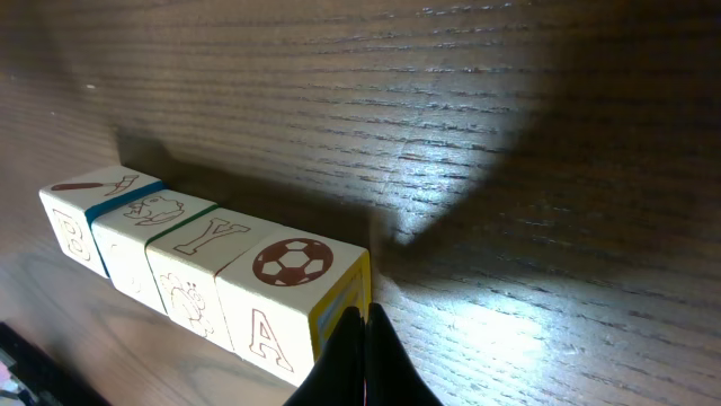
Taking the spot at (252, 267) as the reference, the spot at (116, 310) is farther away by 14.1 cm.
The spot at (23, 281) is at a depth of 33.3 cm.
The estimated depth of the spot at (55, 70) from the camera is 14.9 cm.
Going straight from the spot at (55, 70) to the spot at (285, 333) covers 15.1 cm.
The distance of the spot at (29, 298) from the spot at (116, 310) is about 19.6 cm.
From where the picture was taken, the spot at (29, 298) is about 34.8 cm away.
